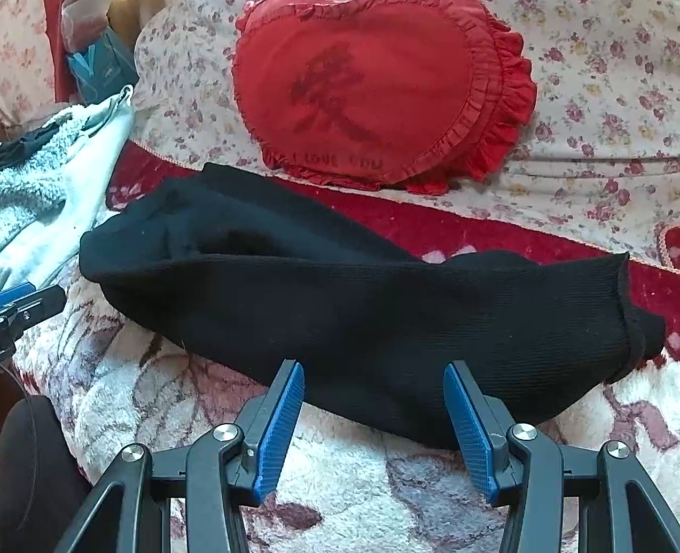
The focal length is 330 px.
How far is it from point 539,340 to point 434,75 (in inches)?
12.11

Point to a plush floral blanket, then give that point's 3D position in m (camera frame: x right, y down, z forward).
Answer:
[366, 504], at (0.012, 0.126, 0.151)

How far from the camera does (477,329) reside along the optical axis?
15.8 centimetres

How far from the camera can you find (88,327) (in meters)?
0.266

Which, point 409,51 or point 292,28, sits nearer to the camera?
point 409,51

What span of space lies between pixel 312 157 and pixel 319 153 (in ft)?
0.050

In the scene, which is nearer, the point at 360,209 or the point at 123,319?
the point at 123,319

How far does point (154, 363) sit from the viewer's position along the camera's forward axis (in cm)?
23.0

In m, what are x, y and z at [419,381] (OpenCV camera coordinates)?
(0.041, 0.055, 0.164)

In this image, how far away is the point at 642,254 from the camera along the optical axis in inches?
11.82

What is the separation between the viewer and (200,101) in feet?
1.882

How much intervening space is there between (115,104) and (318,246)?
654 mm

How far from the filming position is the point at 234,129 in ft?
1.841

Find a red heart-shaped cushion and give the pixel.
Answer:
(377, 83)

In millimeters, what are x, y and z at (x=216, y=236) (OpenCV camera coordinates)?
(-106, -34, 266)

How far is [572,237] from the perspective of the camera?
1.081ft

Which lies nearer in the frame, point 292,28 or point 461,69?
point 461,69

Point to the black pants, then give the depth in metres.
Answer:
(366, 295), 0.180 metres

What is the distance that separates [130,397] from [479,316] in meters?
0.260

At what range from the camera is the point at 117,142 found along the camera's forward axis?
0.478 metres
